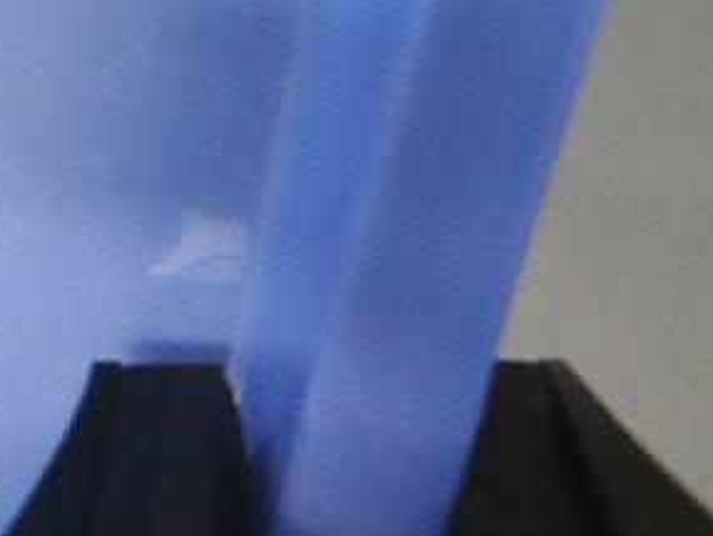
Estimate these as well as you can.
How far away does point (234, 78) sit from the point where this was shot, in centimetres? Depth: 15.9 centimetres.
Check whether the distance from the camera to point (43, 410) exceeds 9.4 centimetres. yes
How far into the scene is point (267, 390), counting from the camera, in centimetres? 10.9 centimetres, roughly.
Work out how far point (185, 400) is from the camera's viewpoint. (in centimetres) Maybe 10.3 centimetres.
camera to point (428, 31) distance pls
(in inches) I'd estimate 3.6 inches.
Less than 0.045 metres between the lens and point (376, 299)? no
